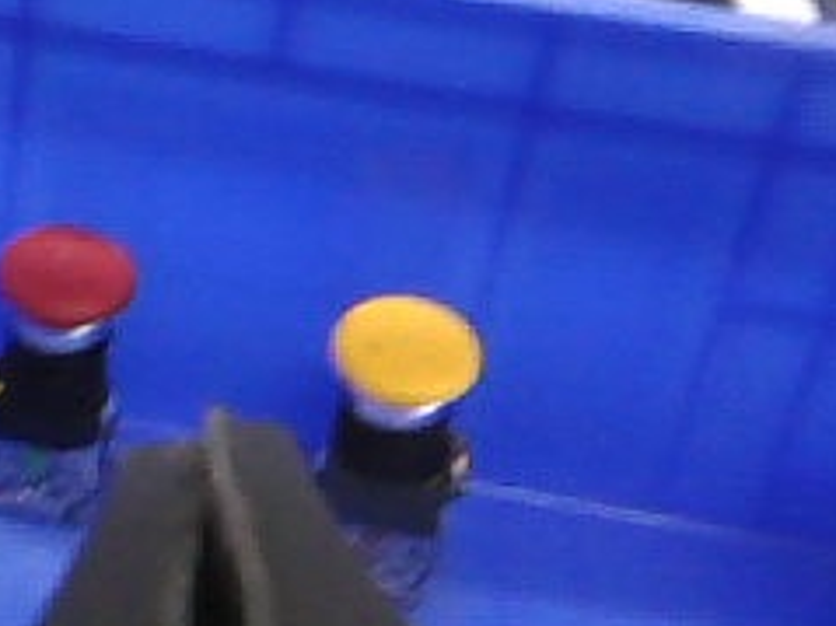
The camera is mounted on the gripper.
1. Which direction, right or left, in the image should the yellow button at (407, 351) be carried to place it onto the red button at (64, 274)? Format: JSON
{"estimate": "left"}
2. Seen from the camera, does reaching the red button at (64, 274) from its left put the hand between the yellow button at (407, 351) and the red button at (64, 274)? Format: JSON
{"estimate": "no"}
